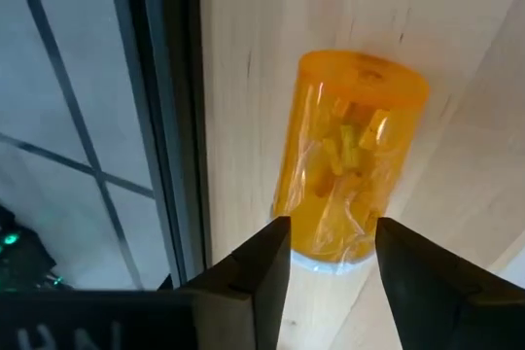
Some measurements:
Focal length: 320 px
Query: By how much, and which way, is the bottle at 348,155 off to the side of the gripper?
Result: right by 0.4 cm
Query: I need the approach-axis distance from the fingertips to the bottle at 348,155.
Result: 0.5 cm
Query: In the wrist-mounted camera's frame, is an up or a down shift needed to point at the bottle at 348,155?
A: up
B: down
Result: A
